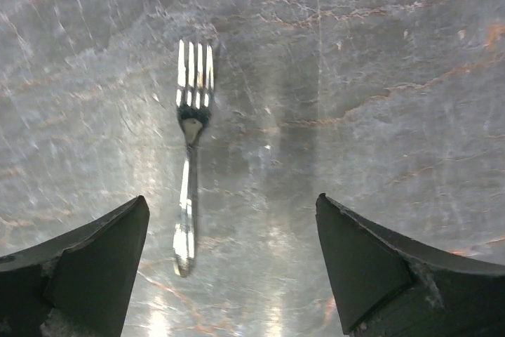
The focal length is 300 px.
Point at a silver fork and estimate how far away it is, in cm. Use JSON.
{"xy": [196, 80], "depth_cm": 19.1}
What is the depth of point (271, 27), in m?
0.18
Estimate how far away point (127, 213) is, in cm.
11.9
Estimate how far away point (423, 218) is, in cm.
21.4
